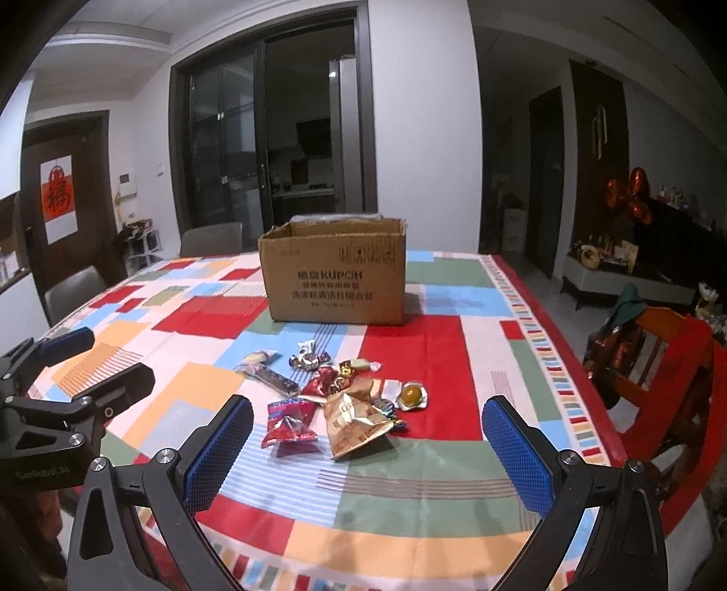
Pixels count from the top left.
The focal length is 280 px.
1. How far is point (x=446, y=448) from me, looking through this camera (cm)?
~24.5 centimetres.
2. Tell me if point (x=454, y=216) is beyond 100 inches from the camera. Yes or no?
No.
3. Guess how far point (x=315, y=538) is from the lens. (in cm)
~16.8 centimetres.
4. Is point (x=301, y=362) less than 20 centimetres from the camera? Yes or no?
No.
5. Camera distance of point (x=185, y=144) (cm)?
~151.0 centimetres.
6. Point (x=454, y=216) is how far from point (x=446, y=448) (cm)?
~144.4 centimetres.
